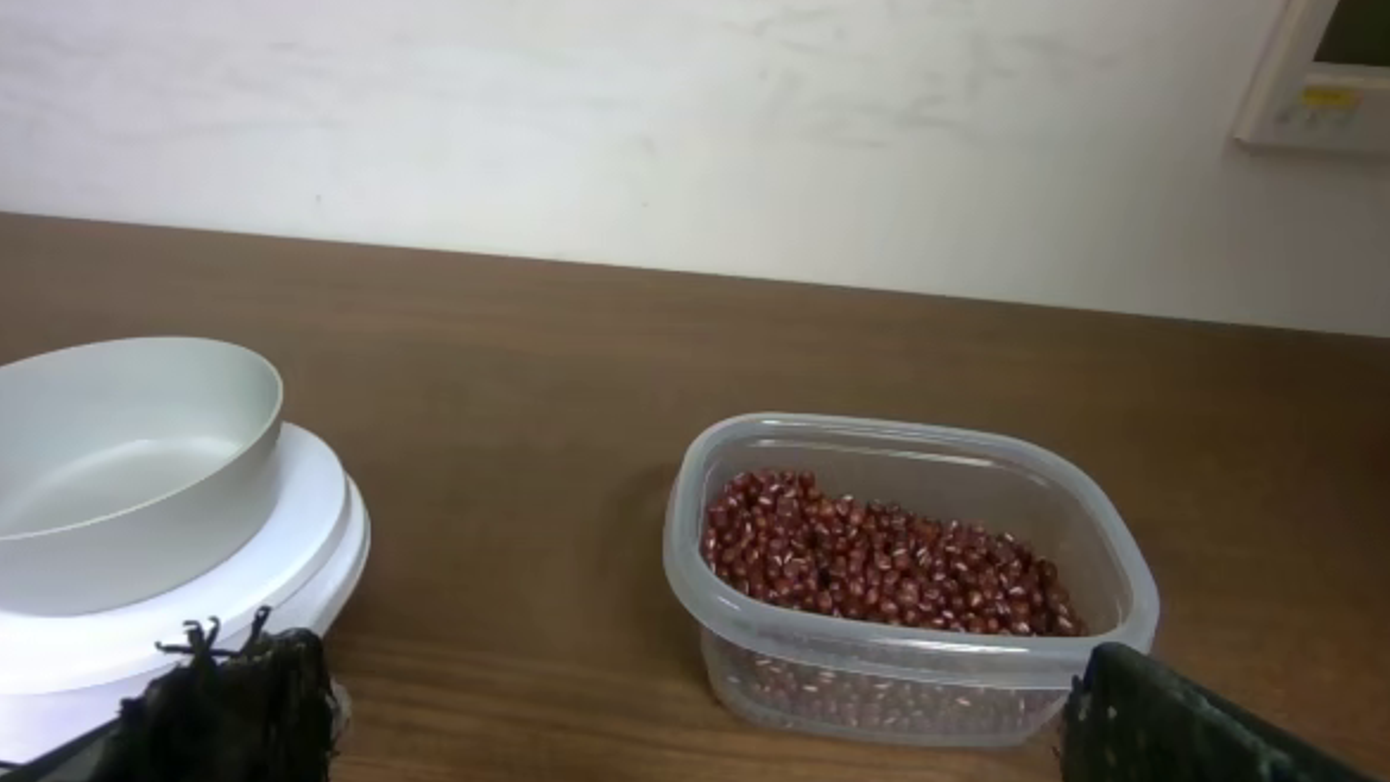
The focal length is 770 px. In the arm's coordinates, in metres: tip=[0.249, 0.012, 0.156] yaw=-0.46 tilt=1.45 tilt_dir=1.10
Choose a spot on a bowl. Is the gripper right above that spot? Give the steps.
Bowl: at (100, 464)
Spot straight below the gripper: below the picture
Error right in the picture ≈ -0.240 m
Error up in the picture ≈ 0.185 m
Picture right, in the arm's axes = (cos(yaw), sin(yaw)) = (cos(-0.46), sin(-0.46)) = (0.896, -0.444)
Picture up, in the arm's axes = (-sin(yaw), cos(yaw)) = (0.444, 0.896)
Move = error right × picture right + error up × picture up = -0.240 × (0.896, -0.444) + 0.185 × (0.444, 0.896) = (-0.133, 0.272) m
Goal = tip + move = (0.249, 0.012) + (-0.133, 0.272) = (0.116, 0.284) m
Length of the move = √((-0.133)² + 0.272²) = 0.303 m
Lined up (within 0.02 m)? 0.303 ≥ 0.02, so no
